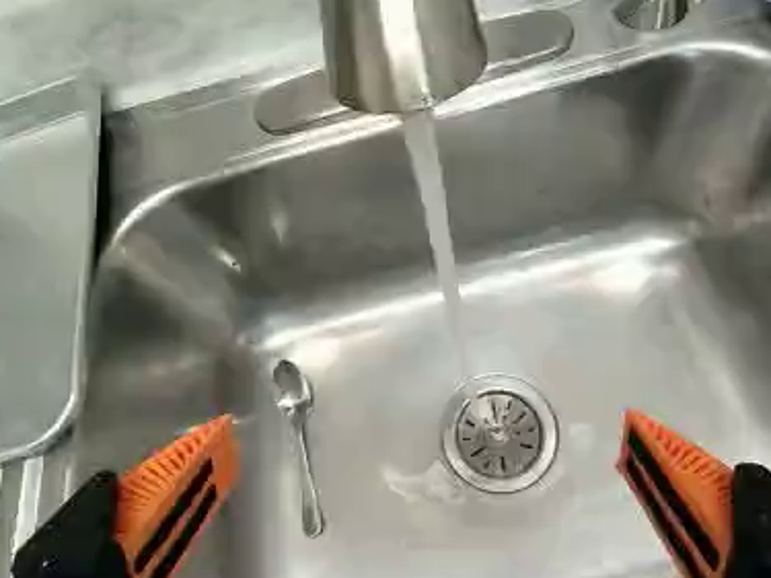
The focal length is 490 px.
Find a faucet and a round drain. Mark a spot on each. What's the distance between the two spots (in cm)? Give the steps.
Faucet: pixel (401, 35), depth ≈ 14.1 cm
Round drain: pixel (498, 451), depth ≈ 47.6 cm
Offset across the image ≈ 22.9 cm
Depth offset = 47.6 - 14.1 = 33.5 cm
Total distance = √(offset across the image² + depth offset²) = √(22.9² + 33.5²) = 40.6 cm
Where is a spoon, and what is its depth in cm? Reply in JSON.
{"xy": [292, 385], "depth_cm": 50.7}
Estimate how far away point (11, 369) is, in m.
0.318
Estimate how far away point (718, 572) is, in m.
0.121
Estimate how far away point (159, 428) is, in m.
0.371
